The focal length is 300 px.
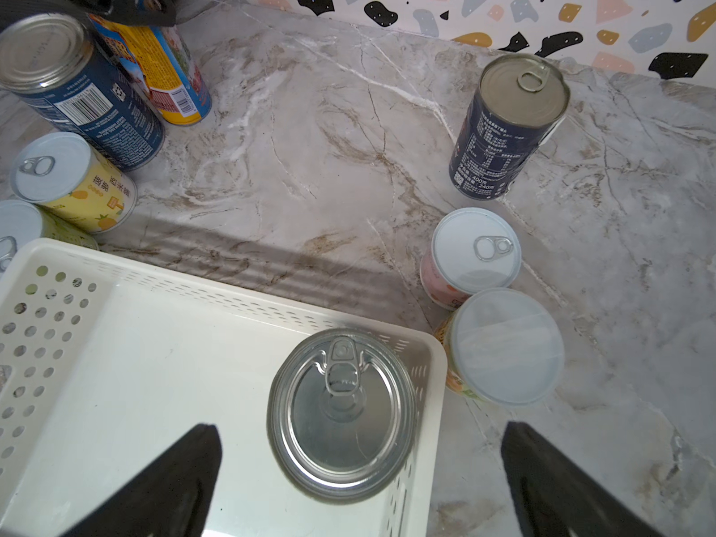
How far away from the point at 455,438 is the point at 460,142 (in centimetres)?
26.0

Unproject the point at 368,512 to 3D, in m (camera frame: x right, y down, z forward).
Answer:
(0.009, 0.186, 0.248)

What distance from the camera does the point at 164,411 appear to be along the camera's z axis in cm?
27.6

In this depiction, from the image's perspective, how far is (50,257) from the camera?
0.820 ft

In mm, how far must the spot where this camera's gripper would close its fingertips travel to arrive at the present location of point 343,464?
86

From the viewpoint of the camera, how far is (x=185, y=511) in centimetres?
8.2

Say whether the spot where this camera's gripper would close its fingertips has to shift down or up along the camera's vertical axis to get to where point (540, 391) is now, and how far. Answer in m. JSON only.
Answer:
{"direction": "down", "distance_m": 0.024}

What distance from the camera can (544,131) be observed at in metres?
0.24

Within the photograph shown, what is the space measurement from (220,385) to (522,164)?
34.5cm

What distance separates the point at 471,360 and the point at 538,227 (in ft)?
0.65

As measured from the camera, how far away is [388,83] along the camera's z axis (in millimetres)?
393

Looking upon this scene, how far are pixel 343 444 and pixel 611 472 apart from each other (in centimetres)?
24.9

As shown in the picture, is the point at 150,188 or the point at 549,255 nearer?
the point at 549,255

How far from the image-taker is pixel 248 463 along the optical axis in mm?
262

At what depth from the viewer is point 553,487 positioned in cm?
7.5

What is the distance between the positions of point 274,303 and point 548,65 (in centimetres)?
29.4

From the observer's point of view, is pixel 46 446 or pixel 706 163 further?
pixel 706 163

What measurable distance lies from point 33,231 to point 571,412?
19.64 inches

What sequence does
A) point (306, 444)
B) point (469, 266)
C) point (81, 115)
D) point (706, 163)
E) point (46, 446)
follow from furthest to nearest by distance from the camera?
point (706, 163)
point (81, 115)
point (46, 446)
point (469, 266)
point (306, 444)

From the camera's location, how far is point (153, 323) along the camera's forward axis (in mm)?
300

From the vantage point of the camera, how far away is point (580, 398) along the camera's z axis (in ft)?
0.89

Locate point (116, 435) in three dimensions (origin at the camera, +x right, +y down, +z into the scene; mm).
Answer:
(-214, 138, 272)

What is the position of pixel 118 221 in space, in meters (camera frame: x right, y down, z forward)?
(-0.261, -0.048, 0.333)

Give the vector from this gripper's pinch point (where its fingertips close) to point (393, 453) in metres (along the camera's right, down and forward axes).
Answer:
(0.017, 0.044, 0.069)

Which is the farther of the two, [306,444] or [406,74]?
[406,74]

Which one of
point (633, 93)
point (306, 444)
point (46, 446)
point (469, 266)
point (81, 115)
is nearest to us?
point (306, 444)

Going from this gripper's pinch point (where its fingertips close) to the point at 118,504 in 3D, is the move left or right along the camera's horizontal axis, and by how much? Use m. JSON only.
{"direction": "left", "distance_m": 0.053}
